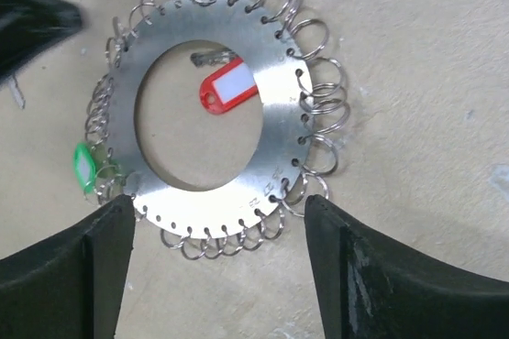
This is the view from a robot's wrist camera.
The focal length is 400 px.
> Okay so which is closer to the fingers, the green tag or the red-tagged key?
the red-tagged key
